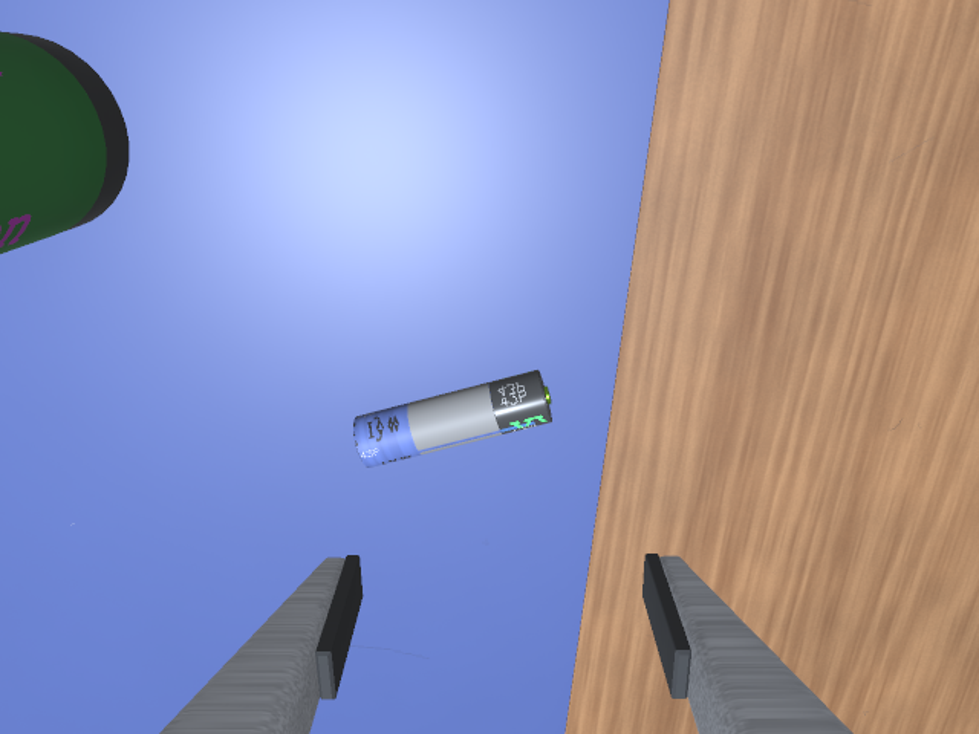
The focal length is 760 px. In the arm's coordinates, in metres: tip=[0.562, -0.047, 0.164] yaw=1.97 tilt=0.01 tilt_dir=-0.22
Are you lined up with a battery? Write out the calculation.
Battery: at (453, 419)
Spot straight below the gripper: (503, 346)
Gap right in the image ≈ -0.017 m
Gap up in the image ≈ -0.019 m
Image right, in the arm's axes = (cos(yaw), sin(yaw)) = (cos(1.97), sin(1.97)) = (-0.389, 0.921)
Image up, in the arm's axes = (-sin(yaw), cos(yaw)) = (-0.921, -0.389)
Move = gap right × image right + gap up × image up = -0.017 × (-0.389, 0.921) + (-0.019) × (-0.921, -0.389) = (0.024, -0.008) m
Target = tip + move = (0.562, -0.047) + (0.024, -0.008) = (0.586, -0.055) m
Length of the move = √(0.024² + (-0.008)²) = 0.025 m
Lined up (within 0.02 m)? 0.025 ≥ 0.02, so no
